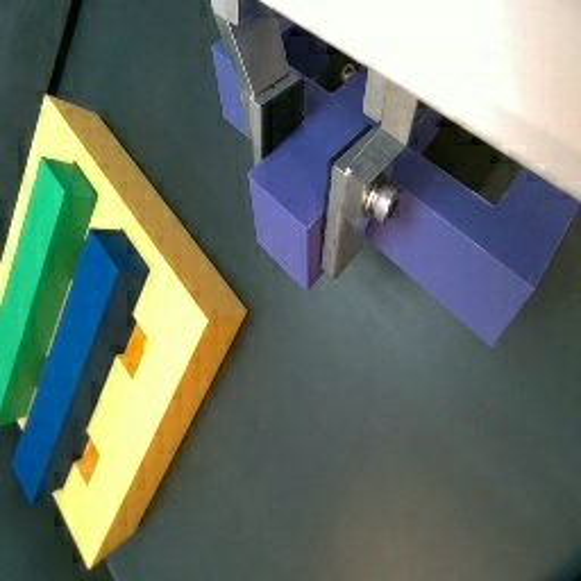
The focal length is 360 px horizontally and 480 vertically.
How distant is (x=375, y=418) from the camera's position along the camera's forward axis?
248 millimetres

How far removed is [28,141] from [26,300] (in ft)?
0.610

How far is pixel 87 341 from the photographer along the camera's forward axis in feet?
0.863

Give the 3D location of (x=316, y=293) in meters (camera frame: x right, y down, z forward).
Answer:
(0.024, 0.000, 0.264)

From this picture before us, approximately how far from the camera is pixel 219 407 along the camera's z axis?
0.311 m

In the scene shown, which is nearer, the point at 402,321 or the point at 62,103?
the point at 402,321

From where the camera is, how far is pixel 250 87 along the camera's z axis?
136 millimetres

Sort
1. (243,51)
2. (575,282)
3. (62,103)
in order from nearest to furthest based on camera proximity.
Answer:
(243,51) → (575,282) → (62,103)

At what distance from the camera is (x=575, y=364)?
7.70 inches

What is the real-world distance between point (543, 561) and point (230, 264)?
25.6 cm

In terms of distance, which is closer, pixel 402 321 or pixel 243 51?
pixel 243 51

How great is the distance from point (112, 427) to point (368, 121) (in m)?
0.269

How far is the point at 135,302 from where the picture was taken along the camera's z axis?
27.4cm

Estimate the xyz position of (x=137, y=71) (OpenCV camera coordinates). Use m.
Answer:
(-0.140, -0.159, 0.336)

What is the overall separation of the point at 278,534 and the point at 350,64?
0.272 m

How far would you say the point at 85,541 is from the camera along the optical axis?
0.321m

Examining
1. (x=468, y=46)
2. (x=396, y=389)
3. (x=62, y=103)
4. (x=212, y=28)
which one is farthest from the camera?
(x=62, y=103)

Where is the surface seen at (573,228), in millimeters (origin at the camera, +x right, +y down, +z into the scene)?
(159, -27, 193)

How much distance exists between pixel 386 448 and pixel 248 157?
194 mm

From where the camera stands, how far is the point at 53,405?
0.942 ft

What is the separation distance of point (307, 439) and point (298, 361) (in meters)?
0.045

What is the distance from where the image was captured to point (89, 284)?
25.7cm

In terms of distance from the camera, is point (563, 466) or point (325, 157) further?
point (563, 466)
